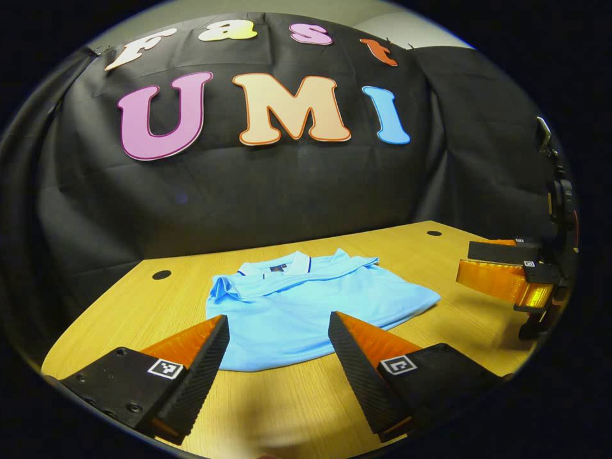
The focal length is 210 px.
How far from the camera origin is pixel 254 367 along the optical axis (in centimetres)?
17.0

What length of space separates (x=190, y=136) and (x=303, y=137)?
1.045ft

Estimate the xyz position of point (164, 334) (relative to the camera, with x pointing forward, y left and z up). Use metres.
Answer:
(0.203, 0.196, -0.173)

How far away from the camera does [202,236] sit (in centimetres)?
53.4

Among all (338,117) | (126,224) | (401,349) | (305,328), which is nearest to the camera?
(401,349)

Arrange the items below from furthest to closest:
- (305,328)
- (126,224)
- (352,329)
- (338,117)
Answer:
(338,117) > (126,224) > (305,328) > (352,329)

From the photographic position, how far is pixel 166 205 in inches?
18.43

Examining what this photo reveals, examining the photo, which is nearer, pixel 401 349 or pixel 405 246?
pixel 401 349

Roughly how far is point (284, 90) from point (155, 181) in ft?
1.597

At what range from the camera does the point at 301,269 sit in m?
0.424

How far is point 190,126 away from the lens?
0.428 meters

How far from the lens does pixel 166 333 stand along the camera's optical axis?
8.13 inches

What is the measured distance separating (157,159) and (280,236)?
450 mm

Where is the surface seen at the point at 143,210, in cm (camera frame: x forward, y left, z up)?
(44.5, 45.8, 6.9)

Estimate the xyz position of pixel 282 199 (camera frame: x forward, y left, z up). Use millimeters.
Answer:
(574, 67, 99)

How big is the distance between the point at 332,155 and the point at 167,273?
599mm

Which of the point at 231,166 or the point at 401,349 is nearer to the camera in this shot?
the point at 401,349

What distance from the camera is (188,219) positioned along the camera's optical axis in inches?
19.83

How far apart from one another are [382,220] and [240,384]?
0.693 meters

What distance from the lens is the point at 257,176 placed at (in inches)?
20.99

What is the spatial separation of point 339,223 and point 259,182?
0.956 feet

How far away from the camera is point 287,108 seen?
0.502 metres

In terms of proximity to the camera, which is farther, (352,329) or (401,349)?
(352,329)
